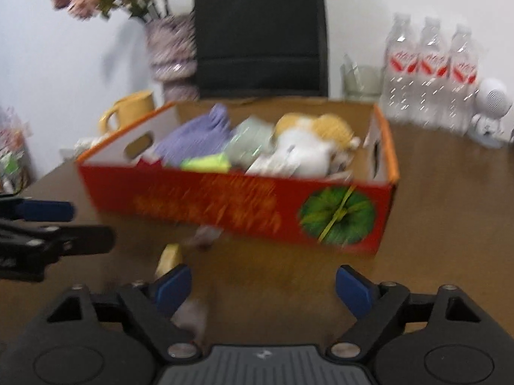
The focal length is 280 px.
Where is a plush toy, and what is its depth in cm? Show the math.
Pixel: (330, 126)
Edges: (278, 121), (354, 135)
Size in pixels = √((354 - 278)² + (135 - 121)²) = 77 px
Physical size ≈ 10.1 cm
Depth = focal length × physical size / size in pixels = 280 × 10.1 / 77 = 36.7 cm
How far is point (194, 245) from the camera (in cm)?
24.7
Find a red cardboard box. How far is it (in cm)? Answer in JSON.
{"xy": [346, 216], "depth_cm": 20.4}
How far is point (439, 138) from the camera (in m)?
0.433
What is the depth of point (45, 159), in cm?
119.7
